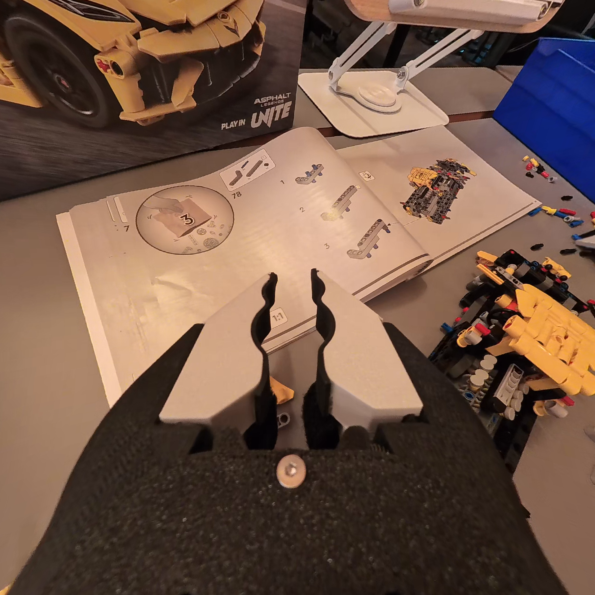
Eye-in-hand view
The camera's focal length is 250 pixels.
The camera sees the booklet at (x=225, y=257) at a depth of 220 millimetres.
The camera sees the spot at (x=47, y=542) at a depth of 44 millimetres.
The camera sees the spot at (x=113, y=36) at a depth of 177 millimetres.
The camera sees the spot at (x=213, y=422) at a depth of 63 millimetres.
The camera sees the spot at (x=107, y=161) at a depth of 230 millimetres.
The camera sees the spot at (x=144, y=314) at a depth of 187 millimetres.
